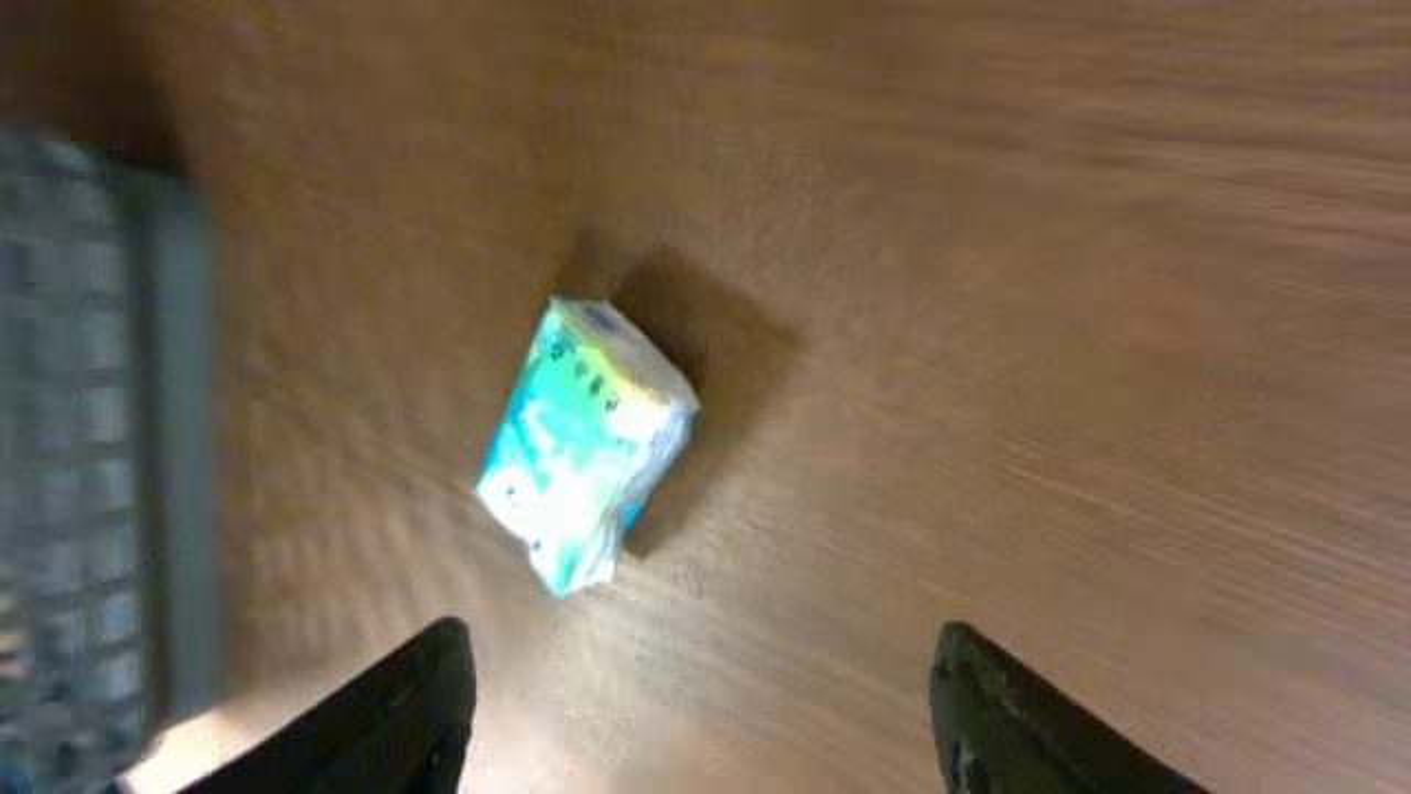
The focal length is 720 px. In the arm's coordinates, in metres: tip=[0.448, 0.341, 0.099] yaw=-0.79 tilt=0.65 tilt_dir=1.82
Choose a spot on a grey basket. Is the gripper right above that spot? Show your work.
Grey basket: pixel (104, 508)
Going straight down, the gripper lands at: (927, 494)
Offset right in the image: about -0.389 m
Offset up in the image: about -0.054 m
Image right, in the arm's axes = (cos(yaw), sin(yaw)) = (cos(-0.79), sin(-0.79)) = (0.704, -0.710)
Image up, in the arm's axes = (-sin(yaw), cos(yaw)) = (0.710, 0.704)
Move = offset right * image right + offset up * image up = -0.389 * (0.704, -0.710) + (-0.054) * (0.710, 0.704) = (-0.312, 0.238) m
Goal = tip + move = (0.448, 0.341) + (-0.312, 0.238) = (0.136, 0.579) m
Distance to move = sqrt((-0.312)^2 + 0.238^2) = 0.392 m
Lined up (within 0.02 m)? 0.392 >= 0.02, so no
